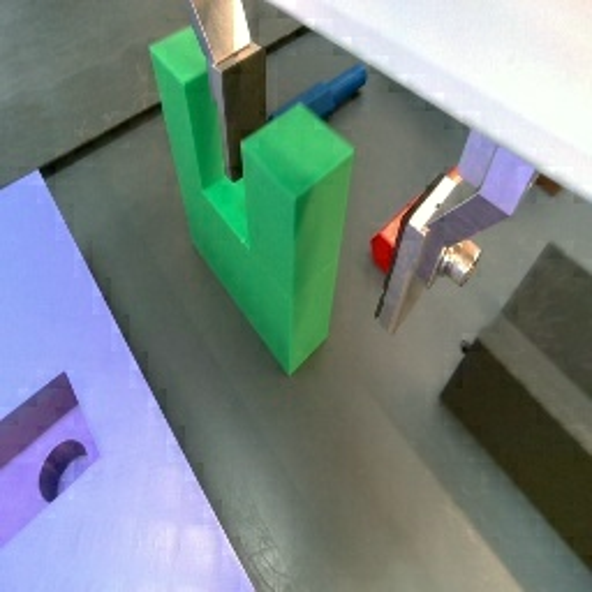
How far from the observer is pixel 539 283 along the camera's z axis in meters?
0.202

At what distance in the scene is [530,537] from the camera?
0.549ft

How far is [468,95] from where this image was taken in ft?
0.213

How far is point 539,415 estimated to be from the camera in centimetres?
14.8

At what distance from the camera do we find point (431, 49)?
0.066 meters

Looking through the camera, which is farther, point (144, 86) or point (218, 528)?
point (144, 86)

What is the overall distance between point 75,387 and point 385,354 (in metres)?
0.155

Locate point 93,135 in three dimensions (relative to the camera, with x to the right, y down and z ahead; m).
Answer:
(-0.152, -0.096, 0.280)

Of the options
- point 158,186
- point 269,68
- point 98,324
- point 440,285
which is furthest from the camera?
point 269,68

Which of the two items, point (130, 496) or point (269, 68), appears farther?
point (269, 68)

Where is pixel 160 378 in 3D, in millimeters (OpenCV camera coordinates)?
(-71, 33, 200)

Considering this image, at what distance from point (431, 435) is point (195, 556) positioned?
0.418 feet

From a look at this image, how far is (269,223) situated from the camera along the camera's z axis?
0.143 meters

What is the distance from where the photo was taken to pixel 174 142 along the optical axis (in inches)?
7.44

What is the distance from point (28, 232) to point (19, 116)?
0.127 metres

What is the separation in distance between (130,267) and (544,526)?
0.251 metres

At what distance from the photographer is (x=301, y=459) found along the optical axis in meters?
0.182

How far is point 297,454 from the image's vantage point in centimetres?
18.3

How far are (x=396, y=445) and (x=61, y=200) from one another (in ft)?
0.845

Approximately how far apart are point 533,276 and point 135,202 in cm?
25.9

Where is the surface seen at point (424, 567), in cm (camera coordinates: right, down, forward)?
(6.1, 9.1, 16.1)

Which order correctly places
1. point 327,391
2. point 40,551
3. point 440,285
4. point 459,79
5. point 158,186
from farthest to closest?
point 158,186 > point 440,285 > point 327,391 > point 40,551 > point 459,79

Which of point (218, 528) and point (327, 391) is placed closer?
point (218, 528)
